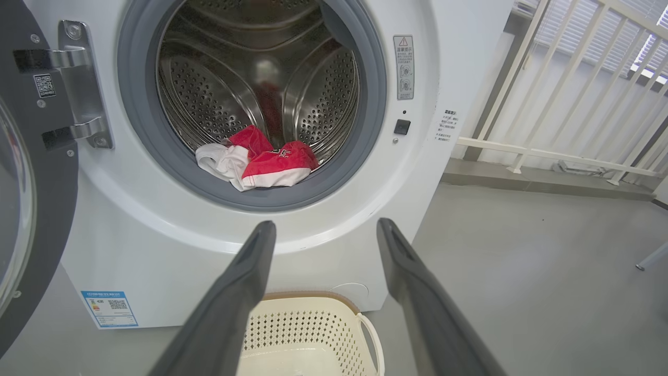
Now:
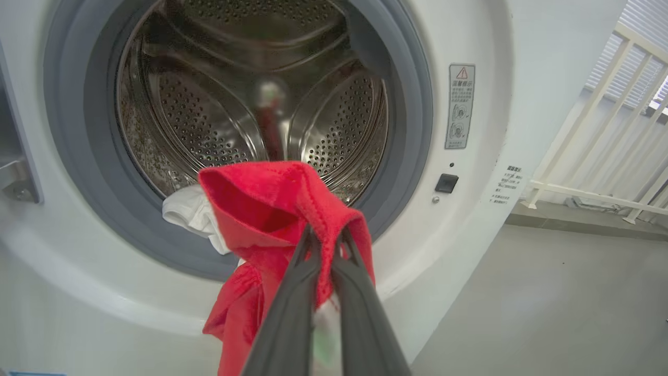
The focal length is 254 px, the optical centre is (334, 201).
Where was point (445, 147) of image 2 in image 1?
[398, 98]
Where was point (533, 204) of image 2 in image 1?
[518, 169]
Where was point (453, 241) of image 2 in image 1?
[411, 172]
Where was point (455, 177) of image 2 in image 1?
[408, 122]
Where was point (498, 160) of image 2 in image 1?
[436, 105]
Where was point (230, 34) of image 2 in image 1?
[229, 20]
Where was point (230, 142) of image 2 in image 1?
[233, 116]
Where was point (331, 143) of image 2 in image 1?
[320, 112]
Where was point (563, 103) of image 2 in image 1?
[482, 59]
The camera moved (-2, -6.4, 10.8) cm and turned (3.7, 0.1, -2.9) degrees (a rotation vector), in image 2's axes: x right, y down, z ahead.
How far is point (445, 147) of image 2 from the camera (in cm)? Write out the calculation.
Same point in image 1: (398, 98)
Lens distortion: small
Corrected for the turn = (398, 98) rotated by (-3.7, -0.1, 2.9) degrees = (401, 120)
Disparity in x = 401 - 445 = -44 px
Pixels from centre = 401 - 334 = 67 px
Depth = (focal length * move right - pixels from centre * move ahead) / disparity = (254 * (-2) - 67 * 10.8) / (-44) = (-508 - 723.6) / (-44) = -1231.6 / (-44) = 28.0 cm
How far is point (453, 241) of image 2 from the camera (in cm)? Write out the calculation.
Same point in image 1: (411, 172)
Lens distortion: small
Corrected for the turn = (411, 172) rotated by (-3.7, -0.1, 2.9) degrees = (411, 192)
Disparity in y = 192 - 241 = -49 px
Pixels from centre = 192 - 201 = -9 px
Depth = (focal length * move down - pixels from centre * move ahead) / disparity = (254 * (-6.4) - (-9) * 10.8) / (-49) = (-1625.6 - (-97.2)) / (-49) = -1528.4 / (-49) = 31.2 cm
